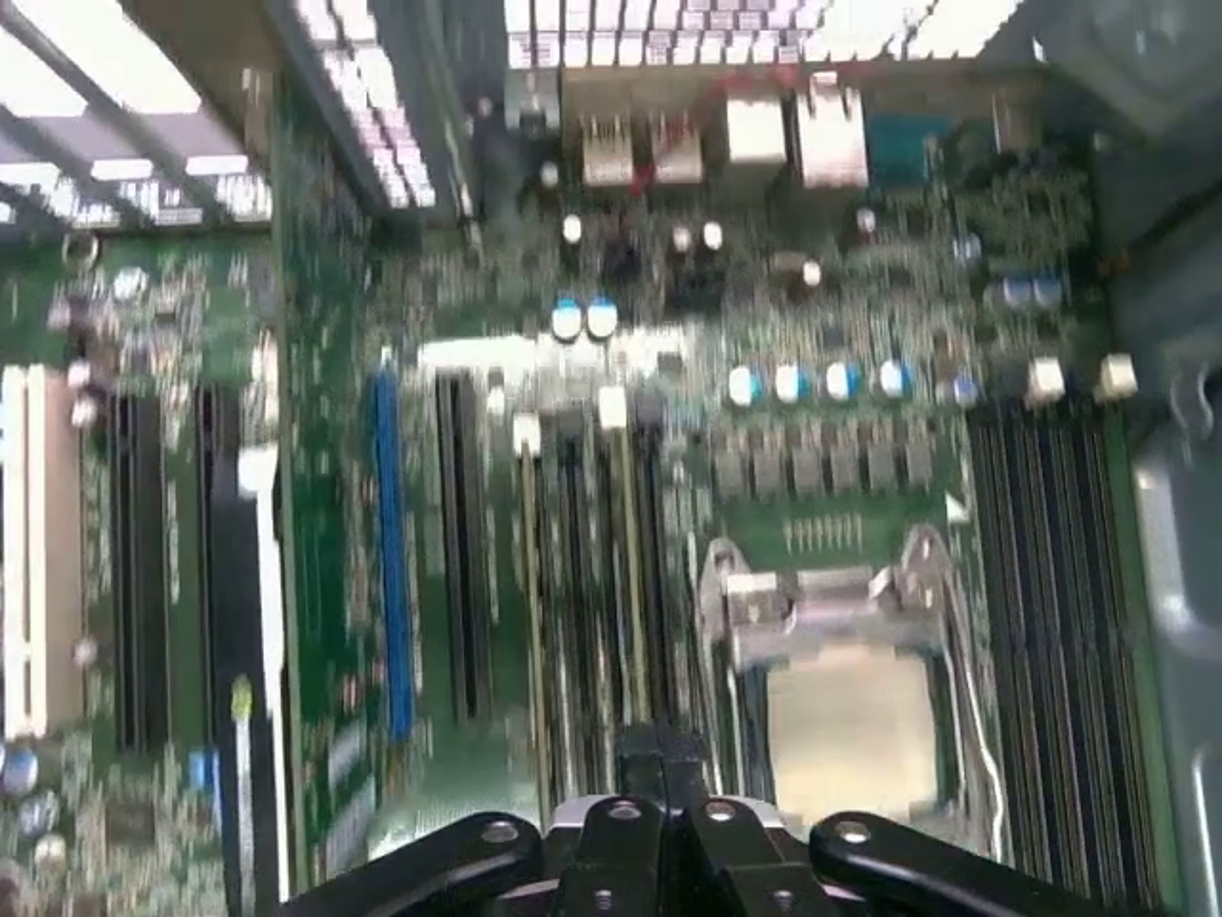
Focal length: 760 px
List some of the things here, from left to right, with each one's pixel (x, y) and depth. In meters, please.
green circuit board: [104, 830], 0.185 m
black RAM module: [134, 426], 0.190 m
green motherboard: [382, 543], 0.185 m
black RAM module: [468, 597], 0.195 m
green circuit board: [568, 411], 0.184 m
black RAM module: [1077, 788], 0.200 m

